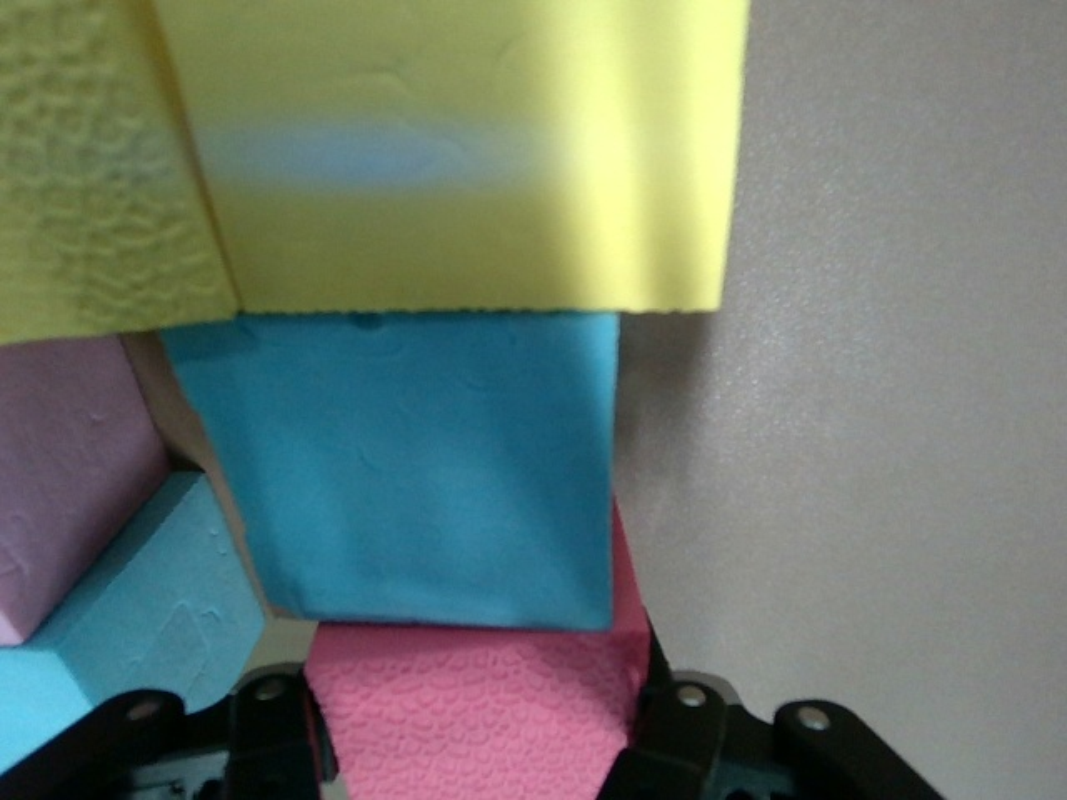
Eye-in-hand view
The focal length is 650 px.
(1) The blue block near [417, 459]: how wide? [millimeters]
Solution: A gripper closing on the blue block near [417, 459] needs an opening of about 58 millimeters.
